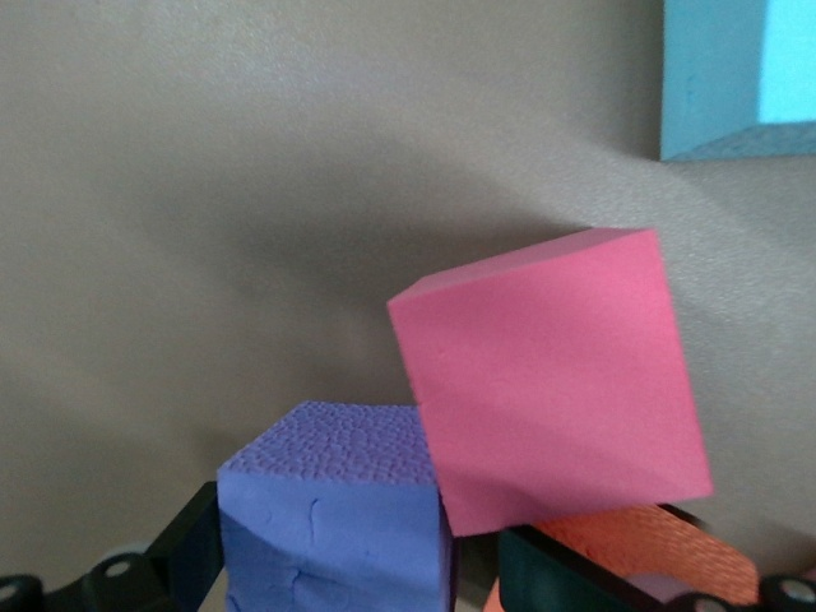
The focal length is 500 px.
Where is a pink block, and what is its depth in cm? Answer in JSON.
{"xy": [542, 351], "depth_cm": 9.9}
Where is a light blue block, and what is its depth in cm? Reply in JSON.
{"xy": [741, 56], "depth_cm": 10.1}
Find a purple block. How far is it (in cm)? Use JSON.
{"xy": [335, 525], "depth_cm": 12.3}
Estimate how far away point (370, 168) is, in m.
0.166
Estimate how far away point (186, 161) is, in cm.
17.8
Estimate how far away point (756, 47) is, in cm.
9.5
